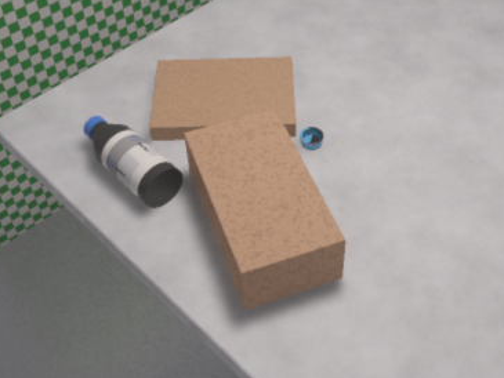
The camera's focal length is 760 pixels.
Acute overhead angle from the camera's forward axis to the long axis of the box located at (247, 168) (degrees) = 16
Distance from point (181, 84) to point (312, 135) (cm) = 19.5
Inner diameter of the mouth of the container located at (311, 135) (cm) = 2.5
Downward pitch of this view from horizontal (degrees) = 50
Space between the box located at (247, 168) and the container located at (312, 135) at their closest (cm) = 3.1
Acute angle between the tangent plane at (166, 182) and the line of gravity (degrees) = 0
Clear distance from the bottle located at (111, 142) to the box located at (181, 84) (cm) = 2.3
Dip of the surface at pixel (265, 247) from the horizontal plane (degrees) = 0
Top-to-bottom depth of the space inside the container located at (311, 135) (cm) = 1.1
